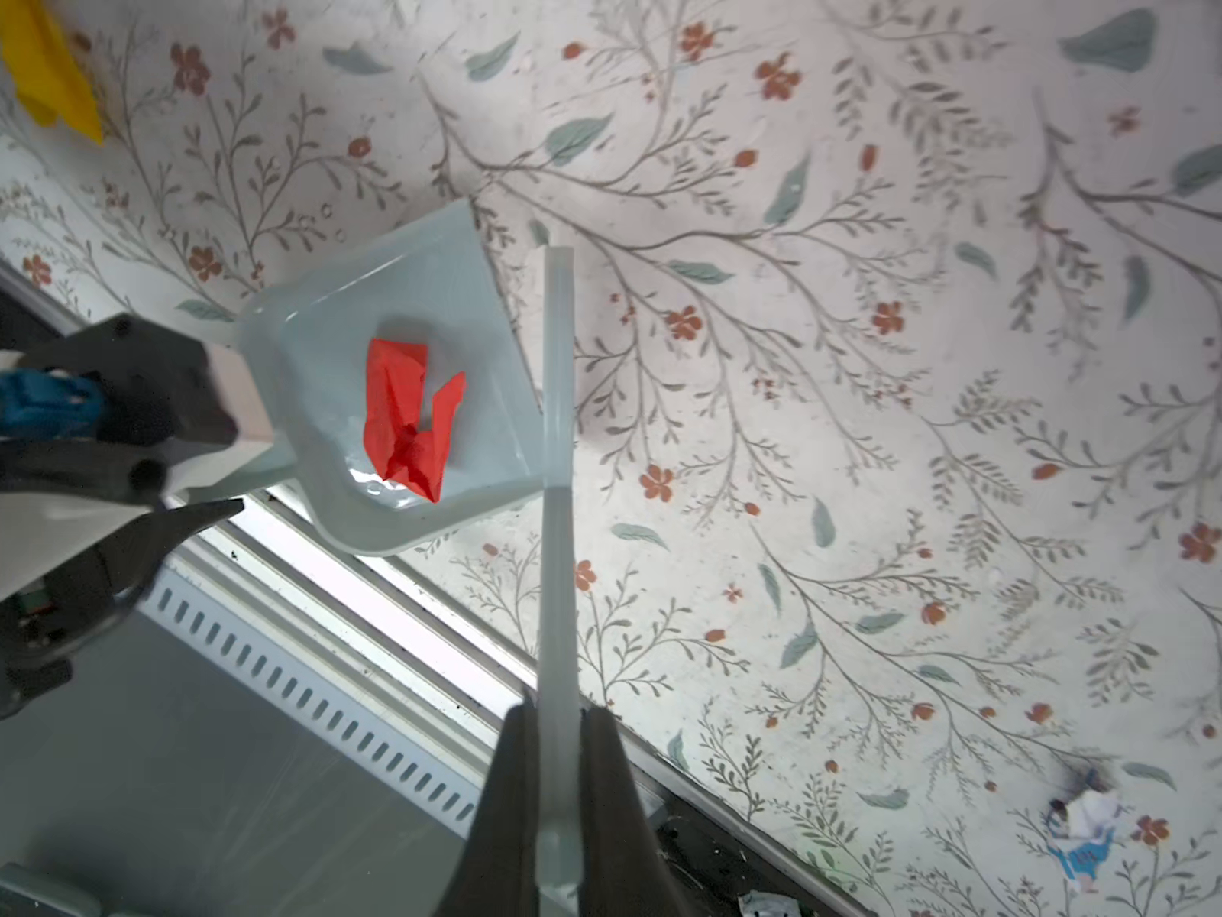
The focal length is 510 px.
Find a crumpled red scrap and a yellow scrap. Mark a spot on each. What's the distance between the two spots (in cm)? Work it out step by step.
Crumpled red scrap: at (408, 421), depth: about 23.5 cm
Yellow scrap: at (44, 71), depth: about 22.6 cm
Gap in the image plane: about 21.4 cm
Depth gap = 23.5 - 22.6 = 0.9 cm
Straight-line distance = sqrt(gap in the image plane^2 + depth gap^2) = sqrt(21.4^2 + 0.9^2) = 21.4 cm
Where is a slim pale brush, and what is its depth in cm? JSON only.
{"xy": [557, 556], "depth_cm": 11.6}
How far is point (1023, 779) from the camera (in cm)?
28.0
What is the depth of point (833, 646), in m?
0.271
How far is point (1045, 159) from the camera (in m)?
0.205
